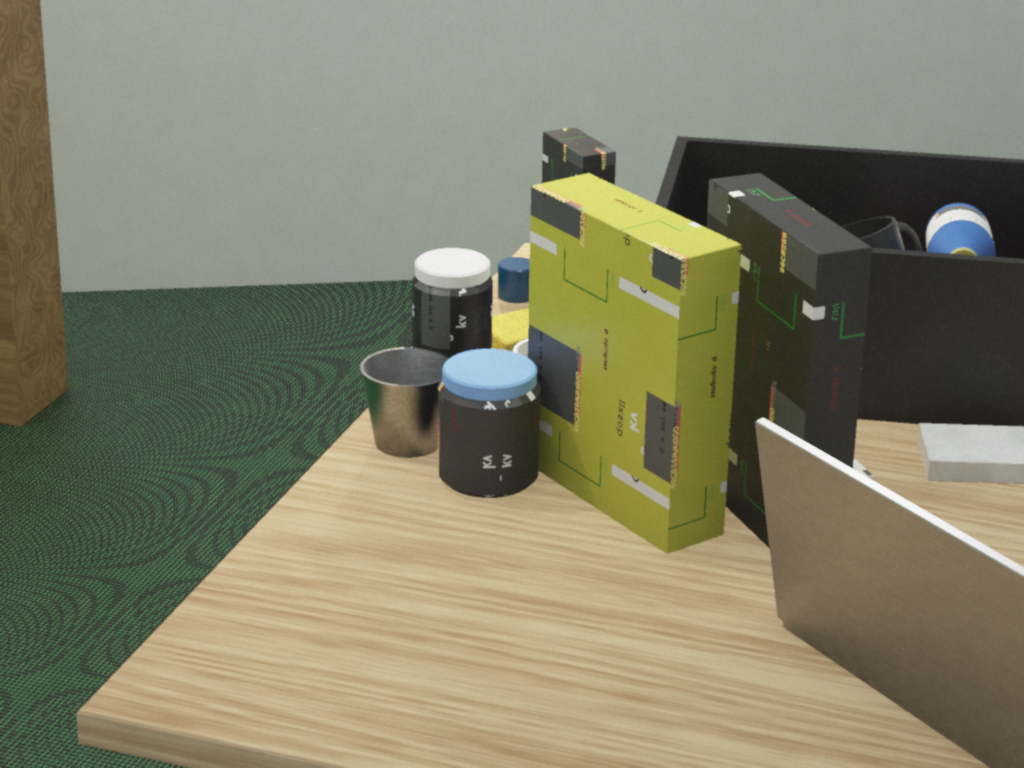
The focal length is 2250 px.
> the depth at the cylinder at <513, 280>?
2.37 metres.
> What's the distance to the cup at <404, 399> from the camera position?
2.01 metres.
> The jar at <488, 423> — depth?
1.94 metres.
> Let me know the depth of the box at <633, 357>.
1.86 metres.
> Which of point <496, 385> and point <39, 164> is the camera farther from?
Point <39, 164>.
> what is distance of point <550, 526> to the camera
1.93 metres.
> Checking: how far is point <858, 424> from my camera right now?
2.13 metres.
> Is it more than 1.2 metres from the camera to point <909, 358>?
Yes.
